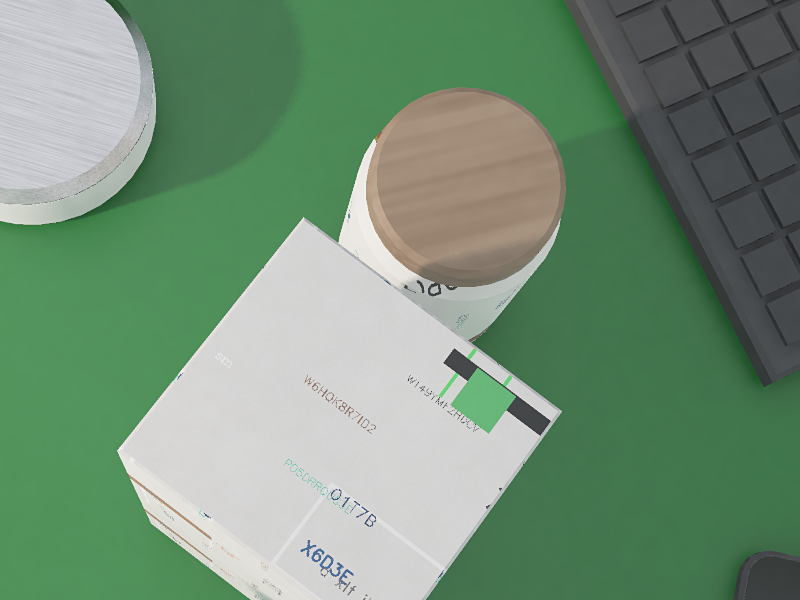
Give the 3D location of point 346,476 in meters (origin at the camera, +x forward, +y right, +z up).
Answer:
(0.370, -0.012, -0.039)

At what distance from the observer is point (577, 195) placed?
0.602 meters

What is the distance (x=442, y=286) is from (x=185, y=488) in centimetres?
14.2

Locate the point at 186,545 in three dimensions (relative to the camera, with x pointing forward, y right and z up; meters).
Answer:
(0.529, -0.068, -0.078)

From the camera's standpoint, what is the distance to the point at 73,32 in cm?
55.8

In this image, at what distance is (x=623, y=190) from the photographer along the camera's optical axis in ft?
1.981

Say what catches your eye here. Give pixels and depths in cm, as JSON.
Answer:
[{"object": "jar", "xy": [458, 204], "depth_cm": 47.4}]

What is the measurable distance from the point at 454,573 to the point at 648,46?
0.657 feet

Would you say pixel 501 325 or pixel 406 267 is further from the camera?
pixel 501 325

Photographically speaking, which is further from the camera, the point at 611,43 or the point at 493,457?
the point at 611,43

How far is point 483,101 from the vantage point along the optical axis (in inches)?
18.96

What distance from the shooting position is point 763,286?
1.915 feet

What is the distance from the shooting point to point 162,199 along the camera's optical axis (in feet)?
1.918

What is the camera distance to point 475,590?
567 millimetres

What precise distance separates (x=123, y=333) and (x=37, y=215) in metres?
0.050

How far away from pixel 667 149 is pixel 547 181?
12.9cm

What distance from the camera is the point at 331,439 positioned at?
37.2 centimetres

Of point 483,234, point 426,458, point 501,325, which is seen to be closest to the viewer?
point 426,458
